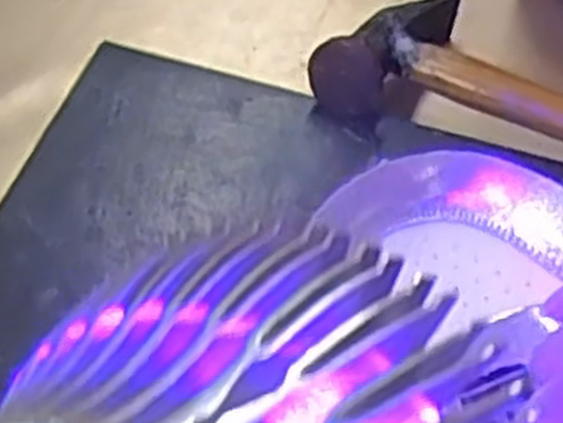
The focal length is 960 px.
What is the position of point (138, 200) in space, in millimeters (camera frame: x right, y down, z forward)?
(-55, -4, 362)

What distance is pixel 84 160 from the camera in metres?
0.369

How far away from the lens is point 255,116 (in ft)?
1.255

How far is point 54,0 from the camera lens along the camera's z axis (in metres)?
0.445

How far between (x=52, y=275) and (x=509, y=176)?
165mm

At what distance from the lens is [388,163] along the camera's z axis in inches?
13.22

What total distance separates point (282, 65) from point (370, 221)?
0.372ft

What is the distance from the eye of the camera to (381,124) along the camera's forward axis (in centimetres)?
37.8

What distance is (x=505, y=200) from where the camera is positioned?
336 mm

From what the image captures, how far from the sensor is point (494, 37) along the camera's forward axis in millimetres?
444

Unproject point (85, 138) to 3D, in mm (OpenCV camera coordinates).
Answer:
(-78, -29, 374)

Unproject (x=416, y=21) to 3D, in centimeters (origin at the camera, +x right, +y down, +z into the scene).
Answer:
(5.7, -8.0, 40.4)

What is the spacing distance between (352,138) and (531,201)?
0.243 feet

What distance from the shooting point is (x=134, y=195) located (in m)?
0.362

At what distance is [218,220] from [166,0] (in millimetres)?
142

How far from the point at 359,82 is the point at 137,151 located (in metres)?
0.090

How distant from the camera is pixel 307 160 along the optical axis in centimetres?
37.2
